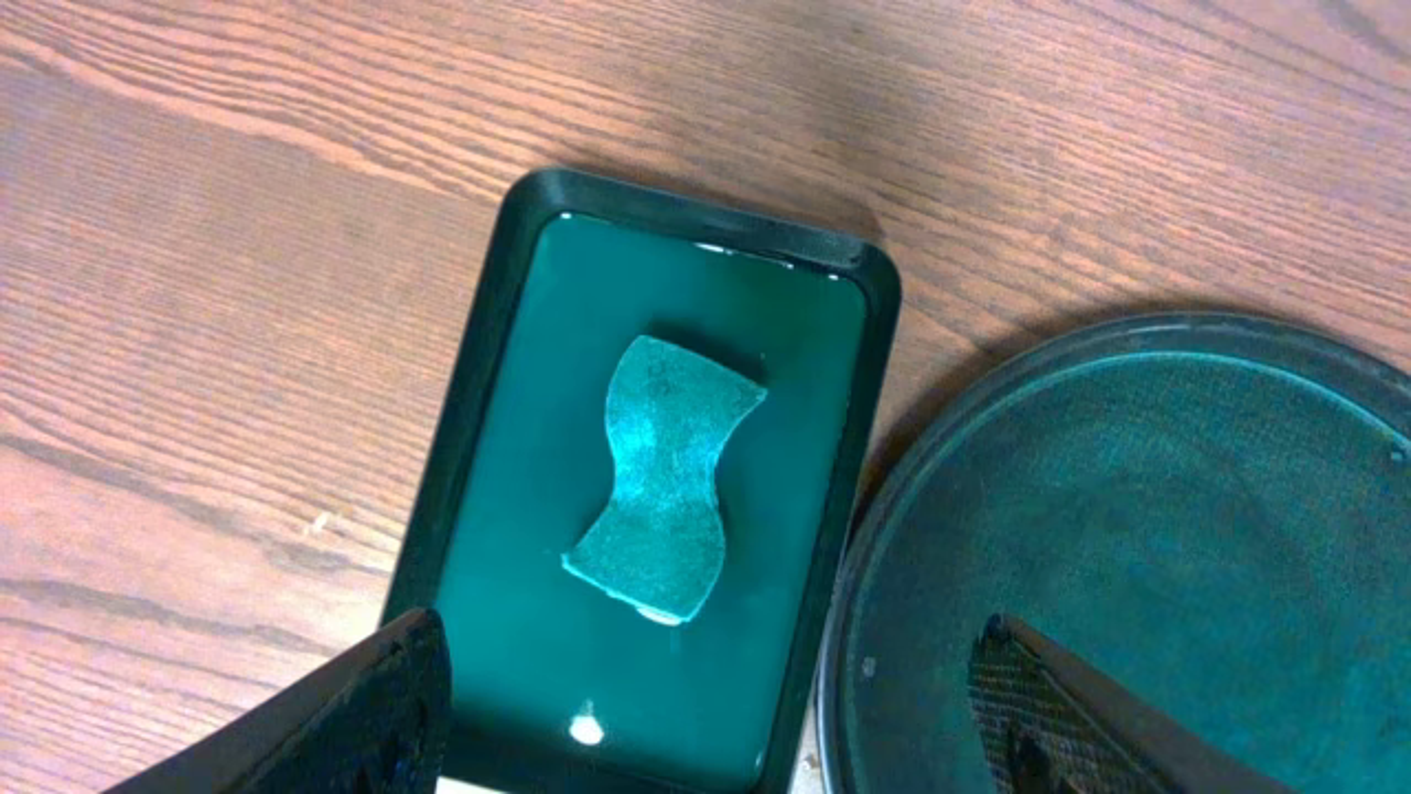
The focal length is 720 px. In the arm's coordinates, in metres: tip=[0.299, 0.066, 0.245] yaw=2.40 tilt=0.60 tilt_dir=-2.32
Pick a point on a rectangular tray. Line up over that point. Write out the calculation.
Rectangular tray: at (706, 717)
Where the gripper would land: (702, 547)
Gap right in the picture ≈ 0.003 m
Gap up in the picture ≈ -0.082 m
Picture right, in the arm's axes = (cos(yaw), sin(yaw)) = (cos(2.40), sin(2.40)) = (-0.737, 0.675)
Picture up, in the arm's axes = (-sin(yaw), cos(yaw)) = (-0.675, -0.737)
Move = gap right × picture right + gap up × picture up = 0.003 × (-0.737, 0.675) + (-0.082) × (-0.675, -0.737) = (0.053, 0.062) m
Goal = tip + move = (0.299, 0.066) + (0.053, 0.062) = (0.352, 0.128) m
Length of the move = √(0.053² + 0.062²) = 0.082 m
Lined up to begin with (within 0.02 m)? 0.082 ≥ 0.02, so no
